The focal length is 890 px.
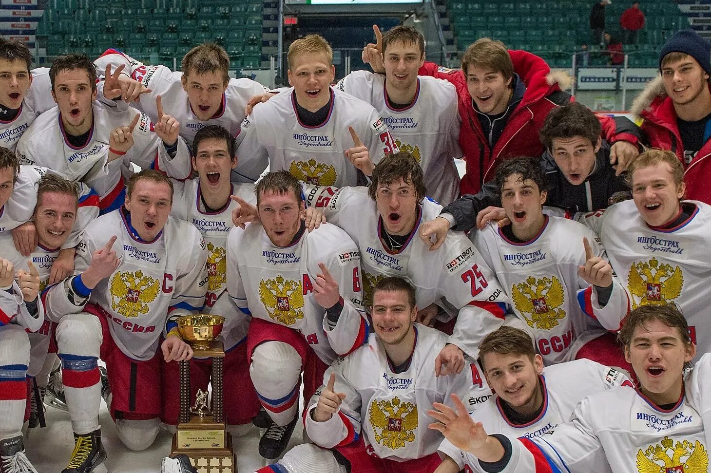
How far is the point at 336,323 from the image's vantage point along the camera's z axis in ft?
11.7

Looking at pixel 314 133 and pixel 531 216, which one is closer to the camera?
pixel 531 216

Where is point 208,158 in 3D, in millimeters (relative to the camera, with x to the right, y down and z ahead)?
(-674, -359, 4062)

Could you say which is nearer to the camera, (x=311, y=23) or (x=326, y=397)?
(x=326, y=397)

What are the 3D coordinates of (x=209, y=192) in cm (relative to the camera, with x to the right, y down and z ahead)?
(-69, -21, 416)

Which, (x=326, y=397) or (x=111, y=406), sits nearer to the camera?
(x=326, y=397)

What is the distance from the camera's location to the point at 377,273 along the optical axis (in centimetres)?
397

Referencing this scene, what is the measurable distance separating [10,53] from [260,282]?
5.46 feet

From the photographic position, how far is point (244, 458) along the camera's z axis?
3.92 metres

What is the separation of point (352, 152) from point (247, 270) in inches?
27.3

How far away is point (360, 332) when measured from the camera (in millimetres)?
3616

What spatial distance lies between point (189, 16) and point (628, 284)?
19.6 meters

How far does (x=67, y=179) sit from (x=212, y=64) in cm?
91

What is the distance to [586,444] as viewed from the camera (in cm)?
278

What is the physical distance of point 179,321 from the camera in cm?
385

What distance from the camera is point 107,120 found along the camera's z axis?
173 inches

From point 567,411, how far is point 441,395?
49 centimetres

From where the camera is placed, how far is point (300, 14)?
22533 mm

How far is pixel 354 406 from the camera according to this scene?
3.46m

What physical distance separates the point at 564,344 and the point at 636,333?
3.06 ft

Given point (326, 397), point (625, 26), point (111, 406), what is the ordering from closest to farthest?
point (326, 397), point (111, 406), point (625, 26)

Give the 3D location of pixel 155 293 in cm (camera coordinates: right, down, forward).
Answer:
(-90, 25, 394)

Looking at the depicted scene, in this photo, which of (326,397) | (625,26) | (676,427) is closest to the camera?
(676,427)
